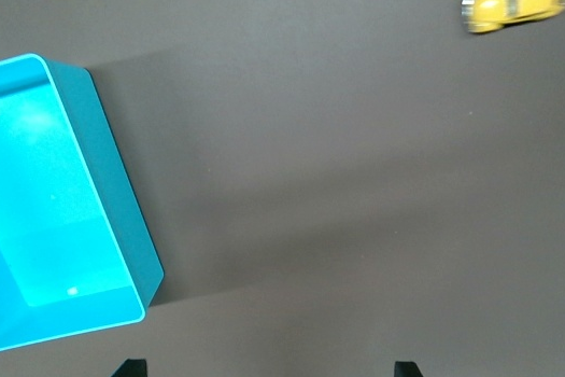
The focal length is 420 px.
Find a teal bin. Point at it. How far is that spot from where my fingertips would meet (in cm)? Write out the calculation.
Where the fingertips would meet: pixel (273, 368), depth ≈ 16.4 cm
Teal bin: pixel (55, 260), depth ≈ 60.0 cm
Forward = object depth − fingertip depth = 60.0 − 16.4 = 43.6 cm
Right of the fingertips ≈ -34.3 cm
Down from the fingertips ≈ 1.0 cm
Straight-line distance = √(forward² + right² + down²) = √(43.6² + (-34.3)² + 1.0²) = 55.5 cm
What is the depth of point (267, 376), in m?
0.653
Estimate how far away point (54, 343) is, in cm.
64.5
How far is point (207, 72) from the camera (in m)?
0.516
